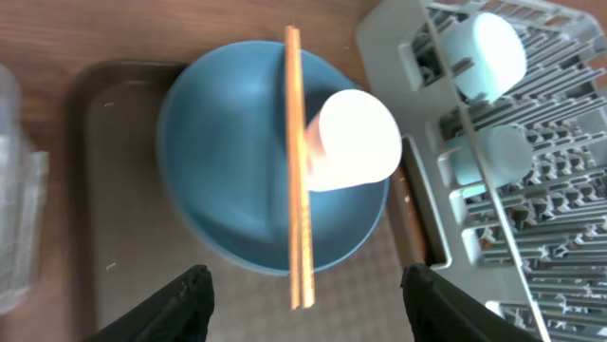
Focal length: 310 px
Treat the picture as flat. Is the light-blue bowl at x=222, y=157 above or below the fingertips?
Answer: Above
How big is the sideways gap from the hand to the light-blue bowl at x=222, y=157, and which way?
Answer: 7.4 centimeters left
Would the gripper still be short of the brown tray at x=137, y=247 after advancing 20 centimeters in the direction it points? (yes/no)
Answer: No
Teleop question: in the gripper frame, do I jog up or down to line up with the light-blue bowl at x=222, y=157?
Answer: Down
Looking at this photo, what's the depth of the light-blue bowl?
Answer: 27.4 centimeters
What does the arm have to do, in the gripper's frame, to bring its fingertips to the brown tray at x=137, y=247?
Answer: 12.5 centimeters left, 7.9 centimeters down, 10.9 centimeters forward
